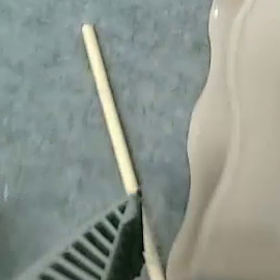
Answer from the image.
Prompt: How far is pixel x=113, y=4 from where the picture was taken? Give it in cm. Round it. Answer in a sentence.
Response: From the lens, pixel x=113, y=4 is about 24 cm away.

Prompt: How far is the chopstick located at x=114, y=130 from where the picture was taken? Give it in cm. Round it. Answer in a sentence.
Response: From the lens, the chopstick located at x=114, y=130 is about 22 cm away.

Prompt: How far is pixel x=63, y=21 from where the picture was taken? Give it in cm. Round it. Answer in a sentence.
Response: From the lens, pixel x=63, y=21 is about 24 cm away.

Prompt: How far is pixel x=58, y=239 from where the picture was taken? Give it in cm. Round it. Answer in a sentence.
Response: From the lens, pixel x=58, y=239 is about 20 cm away.

Prompt: How far is pixel x=53, y=199 from where the picture was taken? Give it in cm. Round it. Answer in a sentence.
Response: From the lens, pixel x=53, y=199 is about 21 cm away.

Prompt: How far is pixel x=183, y=74 from where the picture was taken? Give it in cm. Round it. Answer in a sentence.
Response: From the lens, pixel x=183, y=74 is about 23 cm away.

Prompt: How far away does pixel x=24, y=91 sit from the point where this was shot? Give it in cm. Round it. Answer in a sentence.
Response: The scene depth at pixel x=24, y=91 is 22 cm.

Prompt: Can you tell how far pixel x=134, y=31 is from the camera? Give it in cm. Round it. Answer in a sentence.
Response: Pixel x=134, y=31 is at a depth of 24 cm.

